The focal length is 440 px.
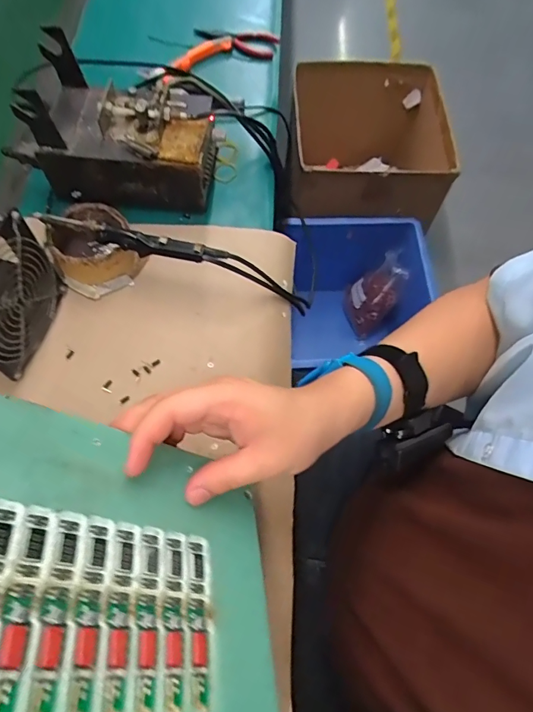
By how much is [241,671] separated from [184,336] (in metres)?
0.308

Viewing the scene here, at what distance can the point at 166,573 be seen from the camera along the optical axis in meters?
0.255

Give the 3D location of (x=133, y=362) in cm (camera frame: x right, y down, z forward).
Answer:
(-13.5, 0.8, 44.4)

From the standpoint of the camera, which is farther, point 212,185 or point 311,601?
point 212,185

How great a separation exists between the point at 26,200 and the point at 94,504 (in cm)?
48.6

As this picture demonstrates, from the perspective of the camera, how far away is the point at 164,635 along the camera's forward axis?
0.759ft

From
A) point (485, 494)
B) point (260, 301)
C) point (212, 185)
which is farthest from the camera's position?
point (212, 185)

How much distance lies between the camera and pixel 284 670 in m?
0.345

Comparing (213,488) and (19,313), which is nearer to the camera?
(213,488)

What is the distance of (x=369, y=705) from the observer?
1.078 ft

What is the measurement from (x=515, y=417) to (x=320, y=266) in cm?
106.8

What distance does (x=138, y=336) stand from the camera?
18.05 inches

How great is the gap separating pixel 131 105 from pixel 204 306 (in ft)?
0.773

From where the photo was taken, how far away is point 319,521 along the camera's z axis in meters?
0.536

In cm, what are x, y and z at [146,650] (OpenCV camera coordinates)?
(-6.4, 15.6, 22.0)

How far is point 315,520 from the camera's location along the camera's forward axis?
21.13 inches

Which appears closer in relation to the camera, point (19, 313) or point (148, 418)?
point (148, 418)

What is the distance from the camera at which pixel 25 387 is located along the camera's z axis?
425 millimetres

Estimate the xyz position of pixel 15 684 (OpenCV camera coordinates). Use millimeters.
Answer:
(-108, 142, 178)

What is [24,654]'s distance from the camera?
186 mm

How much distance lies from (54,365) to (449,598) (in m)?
0.400

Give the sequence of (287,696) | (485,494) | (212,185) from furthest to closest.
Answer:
(212,185) → (287,696) → (485,494)

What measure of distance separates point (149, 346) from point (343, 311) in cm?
93.3
